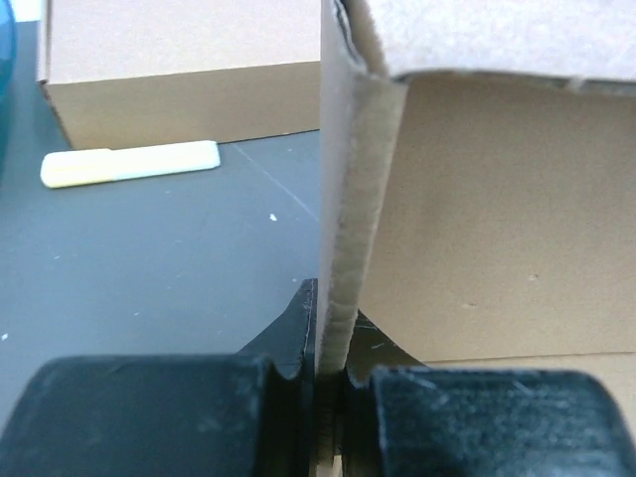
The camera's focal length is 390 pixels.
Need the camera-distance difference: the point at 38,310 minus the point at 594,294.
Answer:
2.1 inches.
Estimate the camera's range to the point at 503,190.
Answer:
4.8 inches.
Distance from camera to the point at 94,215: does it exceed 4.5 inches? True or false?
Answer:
True.
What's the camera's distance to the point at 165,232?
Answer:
10.2 inches.
